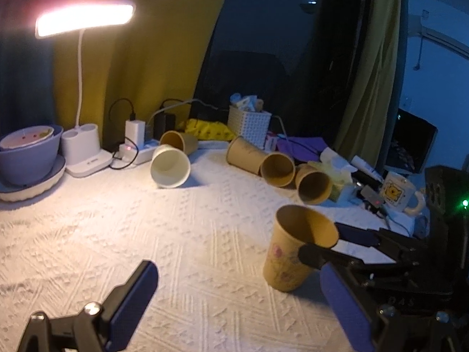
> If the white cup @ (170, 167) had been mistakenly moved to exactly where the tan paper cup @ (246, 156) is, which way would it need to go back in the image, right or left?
Left
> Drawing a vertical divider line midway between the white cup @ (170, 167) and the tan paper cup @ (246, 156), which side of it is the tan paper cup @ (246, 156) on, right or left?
Right
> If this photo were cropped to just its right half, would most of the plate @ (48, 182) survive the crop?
No
